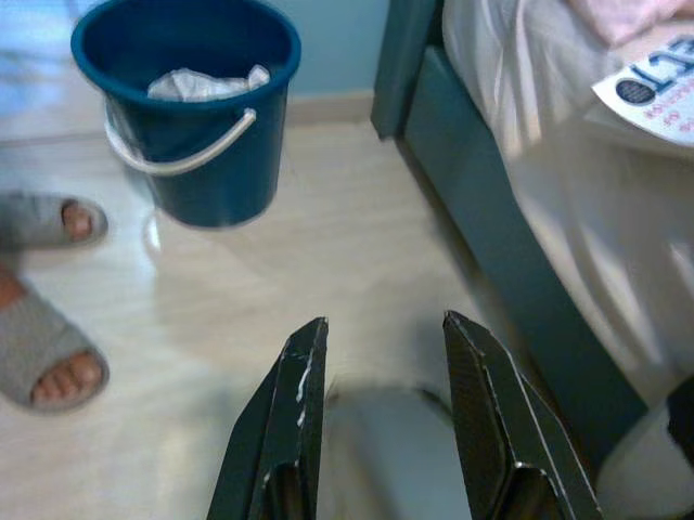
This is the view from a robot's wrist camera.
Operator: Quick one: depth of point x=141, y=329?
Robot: Around 25.2 inches
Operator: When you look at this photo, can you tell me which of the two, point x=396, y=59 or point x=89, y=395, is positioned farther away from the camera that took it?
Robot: Point x=396, y=59
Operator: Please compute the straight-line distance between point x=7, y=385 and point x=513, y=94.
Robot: Around 28.4 inches
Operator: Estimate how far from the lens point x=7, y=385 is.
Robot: Around 20.7 inches
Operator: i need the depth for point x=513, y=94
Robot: Around 22.6 inches
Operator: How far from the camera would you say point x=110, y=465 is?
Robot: Around 21.1 inches
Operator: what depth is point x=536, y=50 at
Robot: Around 21.0 inches
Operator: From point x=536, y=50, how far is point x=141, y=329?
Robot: Around 25.5 inches
